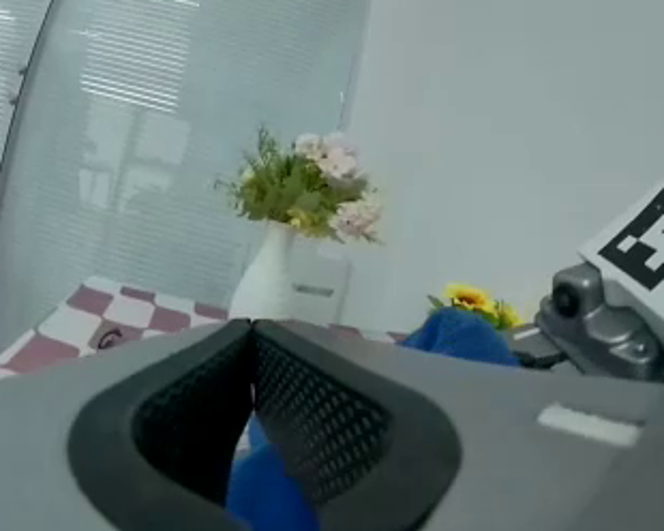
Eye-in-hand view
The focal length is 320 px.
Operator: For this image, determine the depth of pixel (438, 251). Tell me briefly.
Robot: Looks like 0.821 m.
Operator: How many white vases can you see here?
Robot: There is one white vase.
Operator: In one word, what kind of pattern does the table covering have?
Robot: Checkered
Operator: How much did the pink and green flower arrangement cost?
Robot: I can't tell from the photo what the flower arrangement cost.
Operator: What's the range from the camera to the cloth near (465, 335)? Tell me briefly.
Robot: Estimated at 0.124 m.
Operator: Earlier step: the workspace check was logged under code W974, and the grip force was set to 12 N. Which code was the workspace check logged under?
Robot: The workspace check was logged under code W974.
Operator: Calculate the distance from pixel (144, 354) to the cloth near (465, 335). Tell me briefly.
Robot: Estimated: 0.107 m.
